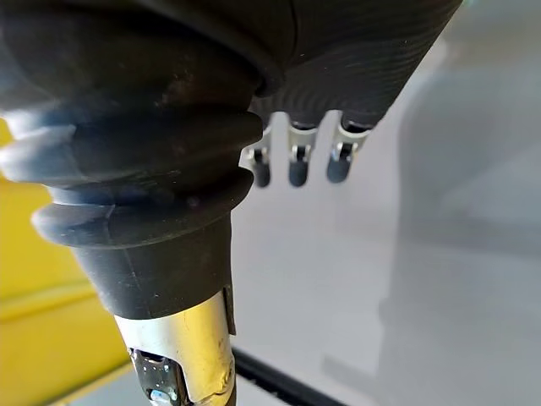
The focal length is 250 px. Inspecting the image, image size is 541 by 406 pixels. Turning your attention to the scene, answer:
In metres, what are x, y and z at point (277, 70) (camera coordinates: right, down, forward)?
(0.003, -0.034, 0.062)

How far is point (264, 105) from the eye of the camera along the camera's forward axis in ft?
0.321

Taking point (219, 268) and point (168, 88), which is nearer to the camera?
point (168, 88)

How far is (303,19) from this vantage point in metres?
0.061

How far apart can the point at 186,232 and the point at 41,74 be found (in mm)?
40

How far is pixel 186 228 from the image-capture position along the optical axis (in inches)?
2.44

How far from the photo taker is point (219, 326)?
85mm

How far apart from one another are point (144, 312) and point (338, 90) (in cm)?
9.4

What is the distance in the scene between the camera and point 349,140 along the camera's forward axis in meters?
0.151

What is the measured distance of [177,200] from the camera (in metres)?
0.061

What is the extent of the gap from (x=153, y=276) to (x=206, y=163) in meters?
0.035

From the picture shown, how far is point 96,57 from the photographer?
4.0 centimetres

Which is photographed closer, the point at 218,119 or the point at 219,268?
the point at 218,119

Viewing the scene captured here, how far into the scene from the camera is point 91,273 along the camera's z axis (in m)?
0.070

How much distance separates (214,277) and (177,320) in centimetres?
1.7

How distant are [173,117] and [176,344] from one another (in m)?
0.067

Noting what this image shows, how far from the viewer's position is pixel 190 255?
2.73 inches

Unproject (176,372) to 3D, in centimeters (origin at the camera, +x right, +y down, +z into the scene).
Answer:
(-2.8, 5.0, 8.1)

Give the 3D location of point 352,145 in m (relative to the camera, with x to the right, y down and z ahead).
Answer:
(0.056, -0.043, 0.160)

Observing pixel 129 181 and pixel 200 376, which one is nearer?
pixel 129 181

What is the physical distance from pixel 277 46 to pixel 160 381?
0.102 meters
